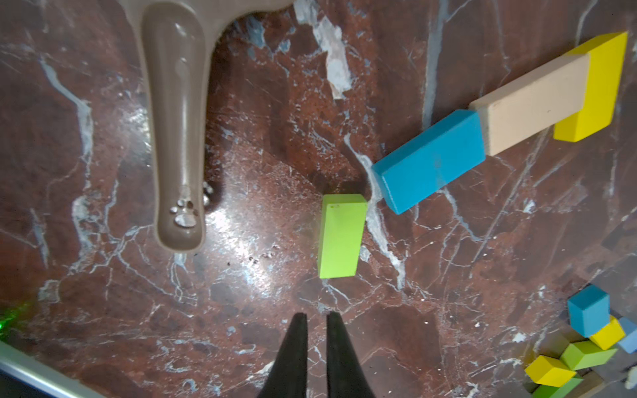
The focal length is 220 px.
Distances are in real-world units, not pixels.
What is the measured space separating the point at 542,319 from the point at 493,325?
0.069 metres

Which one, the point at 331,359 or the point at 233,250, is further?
the point at 233,250

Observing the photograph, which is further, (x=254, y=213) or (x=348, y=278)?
(x=348, y=278)

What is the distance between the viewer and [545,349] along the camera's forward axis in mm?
277

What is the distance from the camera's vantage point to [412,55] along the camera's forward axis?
113mm

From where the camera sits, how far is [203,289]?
0.143 metres

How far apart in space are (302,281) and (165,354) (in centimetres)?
10.9

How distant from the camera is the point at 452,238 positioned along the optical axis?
0.170m

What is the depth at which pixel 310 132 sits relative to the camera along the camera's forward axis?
11.8 centimetres

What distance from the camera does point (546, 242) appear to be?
195 millimetres

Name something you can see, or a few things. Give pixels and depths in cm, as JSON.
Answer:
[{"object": "lime green block", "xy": [341, 237], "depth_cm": 13.3}, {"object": "brown spatula", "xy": [177, 137], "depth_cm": 8.8}]

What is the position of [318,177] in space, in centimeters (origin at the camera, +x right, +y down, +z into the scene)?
(0.1, -1.1, 12.9)

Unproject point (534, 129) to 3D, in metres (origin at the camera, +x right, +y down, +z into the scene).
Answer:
(0.124, -0.037, 0.127)

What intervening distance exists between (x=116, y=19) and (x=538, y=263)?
32.8 centimetres

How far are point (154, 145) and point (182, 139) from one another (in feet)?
0.035

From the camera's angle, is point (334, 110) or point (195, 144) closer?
point (195, 144)

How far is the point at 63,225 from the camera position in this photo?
0.112 metres

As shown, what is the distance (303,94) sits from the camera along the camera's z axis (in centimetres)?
11.1
